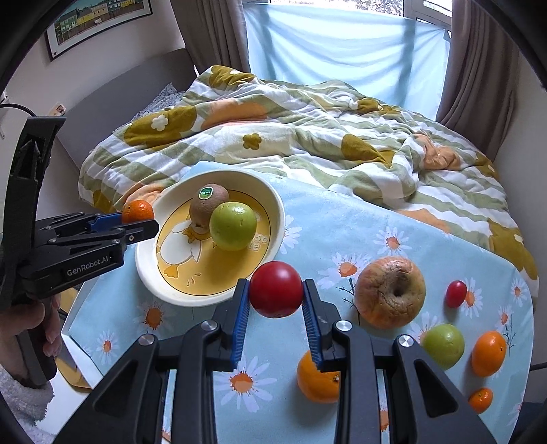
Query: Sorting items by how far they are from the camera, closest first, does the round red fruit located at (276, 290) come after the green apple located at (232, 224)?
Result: no
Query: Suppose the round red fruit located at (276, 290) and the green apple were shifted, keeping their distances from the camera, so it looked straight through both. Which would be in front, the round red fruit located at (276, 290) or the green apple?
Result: the round red fruit
